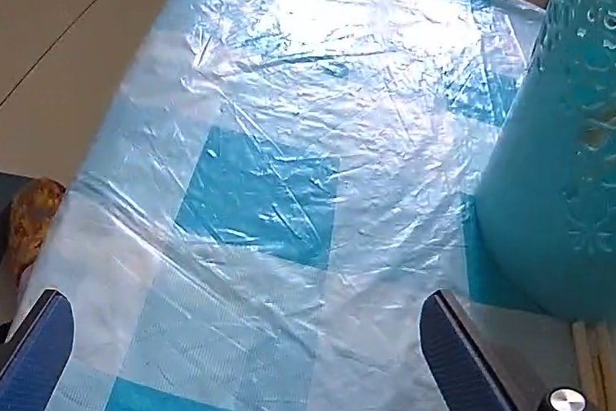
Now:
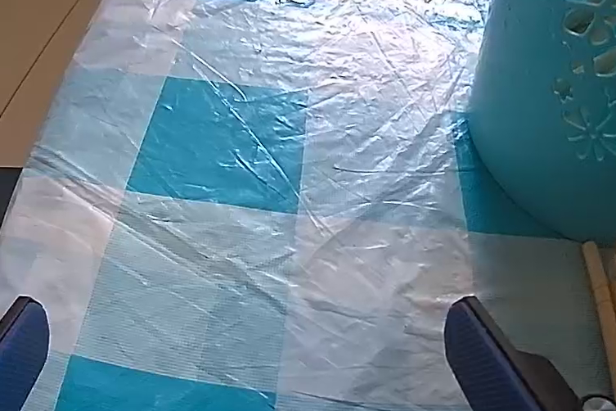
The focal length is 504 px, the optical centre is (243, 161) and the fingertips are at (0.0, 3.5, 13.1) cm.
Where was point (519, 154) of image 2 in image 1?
[521, 239]
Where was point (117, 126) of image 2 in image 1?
[164, 164]
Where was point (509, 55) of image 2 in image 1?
[525, 154]
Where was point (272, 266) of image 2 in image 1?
[303, 314]
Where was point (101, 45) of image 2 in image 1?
[150, 81]
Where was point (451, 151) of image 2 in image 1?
[459, 228]
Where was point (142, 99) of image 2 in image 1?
[188, 142]
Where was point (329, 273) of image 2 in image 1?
[352, 325]
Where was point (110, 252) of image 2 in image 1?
[156, 284]
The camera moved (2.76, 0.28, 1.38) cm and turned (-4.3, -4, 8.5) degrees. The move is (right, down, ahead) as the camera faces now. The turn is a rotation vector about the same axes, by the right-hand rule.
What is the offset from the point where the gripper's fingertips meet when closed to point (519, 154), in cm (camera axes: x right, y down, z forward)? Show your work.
Same point in image 1: (521, 239)
Lens distortion: too large to triangulate
Depth by eye ≈ 14.6 cm
Right of the camera ≈ 9.0 cm
Down from the camera ≈ -0.2 cm
From the fingertips = (right, down, depth) - fingertips = (9.0, -0.2, 14.6) - (0.0, 3.5, 13.1) = (9.0, -3.7, 1.5) cm
Would closing now pinch that exact spot? no
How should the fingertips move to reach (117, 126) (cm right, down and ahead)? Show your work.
Same point in image 1: (164, 164)
Lens distortion: small
With the camera's turn undone = (164, 164) rotated by (4.3, 4, -8.5) degrees = (198, 135)
Disparity in x = 198 - 117 = 81 px
Pixels from centre = 198 - 243 = -45 px
Depth = (focal length * move right - pixels from centre * move ahead) / disparity = (504 * 2.76 - (-45) * 1.38) / 81 = (1391.04 - (-62.1)) / 81 = 1453.14 / 81 = 17.9 cm
Right of the camera = (x - centre x) * depth / focal length = (117 - 243) * 17.9 / 504 = -4.5 cm
Down from the camera = (y - centre y) * depth / focal length = (126 - 161) * 17.9 / 504 = -1.2 cm
From the fingertips = (right, down, depth) - fingertips = (-4.5, -1.2, 17.9) - (0.0, 3.5, 13.1) = (-4.5, -4.7, 4.8) cm
Would closing now pinch that exact spot? no
